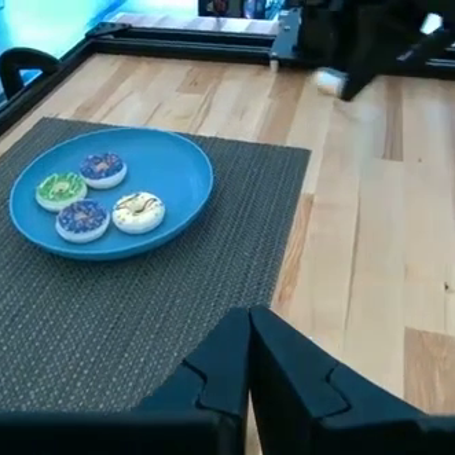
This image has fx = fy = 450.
1. To be centred horizontally in the shot, must the small blue-iced sprinkled donut @ column 84, row 219 move to the right or to the left?
right
2. Does the small blue-iced sprinkled donut @ column 84, row 219 appear to the left or to the right of the blue plate @ column 169, row 164 in the frame?
left
3. Is the small blue-iced sprinkled donut @ column 84, row 219 narrow enough relative to a 0.03 m gripper opening? Reply YES or NO.
NO
